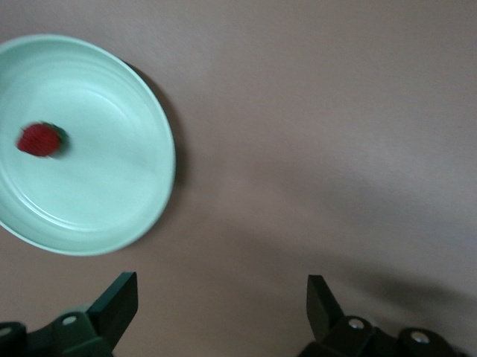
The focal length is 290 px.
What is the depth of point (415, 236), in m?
0.297
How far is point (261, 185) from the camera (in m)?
0.287
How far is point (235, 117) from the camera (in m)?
0.272
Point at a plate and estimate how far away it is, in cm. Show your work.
Position in the image: (141, 186)
Endpoints: (87, 43), (87, 255)
Span in pixels = 255 - 43 = 212 px
True span ~ 19.3 cm
Depth = focal length * true span / span in pixels = 290 * 19.3 / 212 = 26.4 cm
